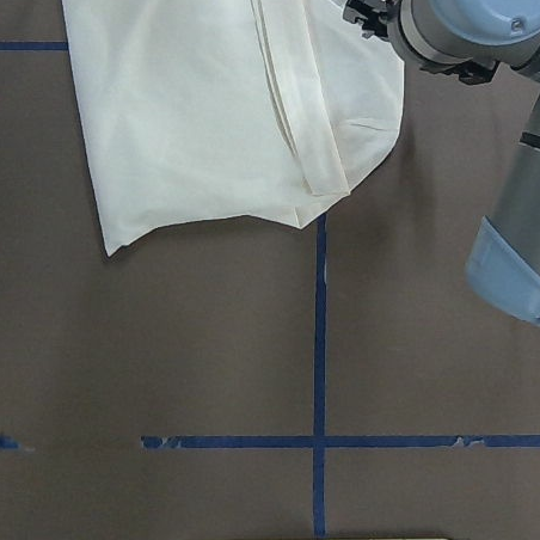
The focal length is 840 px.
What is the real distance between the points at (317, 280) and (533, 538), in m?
0.297
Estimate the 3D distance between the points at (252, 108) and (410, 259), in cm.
22.4
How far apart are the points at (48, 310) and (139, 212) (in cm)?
12.6
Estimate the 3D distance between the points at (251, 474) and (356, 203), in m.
0.269
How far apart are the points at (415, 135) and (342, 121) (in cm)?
7.7
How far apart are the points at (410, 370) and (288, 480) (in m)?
0.147
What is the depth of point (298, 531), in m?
0.729
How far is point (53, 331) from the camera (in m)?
0.789
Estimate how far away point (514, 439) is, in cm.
76.0
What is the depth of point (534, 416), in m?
0.767
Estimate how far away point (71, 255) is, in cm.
81.8
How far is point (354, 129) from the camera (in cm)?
85.9
